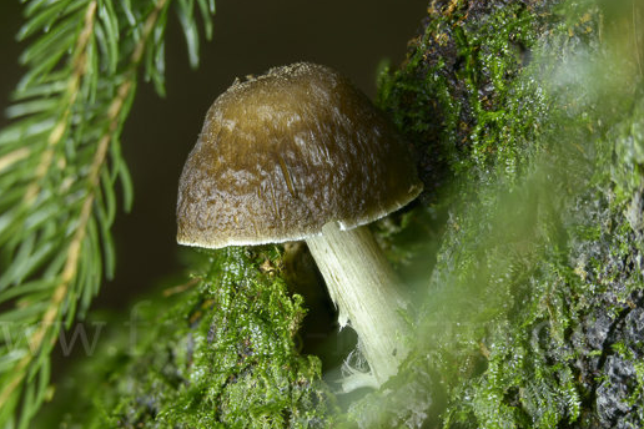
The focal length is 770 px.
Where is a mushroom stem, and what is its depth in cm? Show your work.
Location: (365, 298)
Edge pixels: (336, 222), (388, 378)
Apparent size = √((388 − 336)² + (378 − 222)²) = 164 px
Real size ≈ 3.3 cm
Depth = focal length × real size / apparent size = 770 × 3.3 / 164 = 15.5 cm
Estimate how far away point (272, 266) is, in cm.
16.5
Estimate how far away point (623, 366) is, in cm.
13.1
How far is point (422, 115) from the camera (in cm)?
15.8
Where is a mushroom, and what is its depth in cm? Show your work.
Location: (308, 192)
Edge pixels: (236, 80), (406, 352)
Apparent size = √((406 − 236)² + (352 − 80)²) = 321 px
Real size ≈ 5.9 cm
Depth = focal length × real size / apparent size = 770 × 5.9 / 321 = 14.2 cm
